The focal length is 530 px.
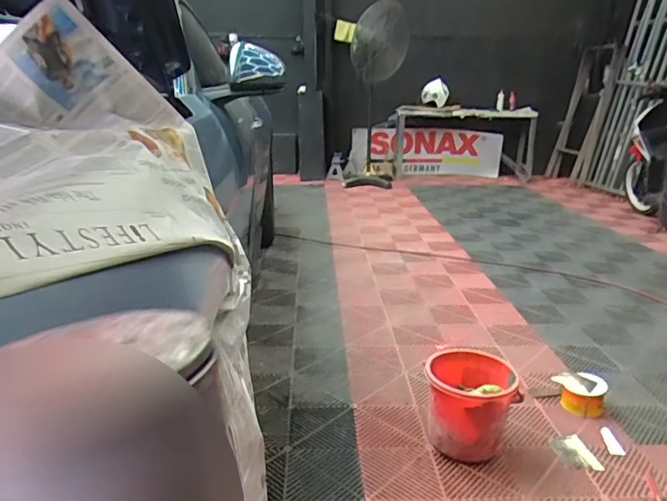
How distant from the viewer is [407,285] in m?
2.696

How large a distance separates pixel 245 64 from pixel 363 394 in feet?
3.684

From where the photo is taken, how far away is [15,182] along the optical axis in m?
0.564

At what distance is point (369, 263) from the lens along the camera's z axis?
295.8 centimetres

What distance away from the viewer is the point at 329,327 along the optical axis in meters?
2.240

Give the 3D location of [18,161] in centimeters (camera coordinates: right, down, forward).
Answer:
(-35.1, -9.9, 59.1)

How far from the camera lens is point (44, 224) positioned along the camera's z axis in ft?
1.321

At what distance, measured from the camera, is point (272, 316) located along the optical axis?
2276 mm

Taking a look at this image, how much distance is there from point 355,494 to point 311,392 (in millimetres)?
476

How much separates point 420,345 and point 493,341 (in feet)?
1.008

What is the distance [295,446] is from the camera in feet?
4.966

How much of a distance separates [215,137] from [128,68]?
35.0cm

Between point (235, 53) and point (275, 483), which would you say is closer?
point (275, 483)

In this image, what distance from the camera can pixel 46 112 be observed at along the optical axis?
815 millimetres

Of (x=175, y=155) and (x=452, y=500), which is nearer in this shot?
(x=175, y=155)

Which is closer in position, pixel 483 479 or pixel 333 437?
pixel 483 479

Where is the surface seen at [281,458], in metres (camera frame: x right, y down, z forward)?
(-0.142, 0.571, 1.459)

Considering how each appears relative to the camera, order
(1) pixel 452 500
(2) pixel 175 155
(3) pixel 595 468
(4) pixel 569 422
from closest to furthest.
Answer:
(2) pixel 175 155 → (1) pixel 452 500 → (3) pixel 595 468 → (4) pixel 569 422

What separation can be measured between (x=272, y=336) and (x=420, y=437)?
30.59 inches

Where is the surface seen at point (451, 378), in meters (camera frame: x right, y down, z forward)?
(0.341, 0.371, 1.540)

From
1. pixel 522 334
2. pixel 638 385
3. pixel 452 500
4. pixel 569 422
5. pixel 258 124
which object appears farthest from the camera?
pixel 258 124

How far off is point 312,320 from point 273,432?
0.767 m

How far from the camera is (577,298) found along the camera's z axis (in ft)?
8.510
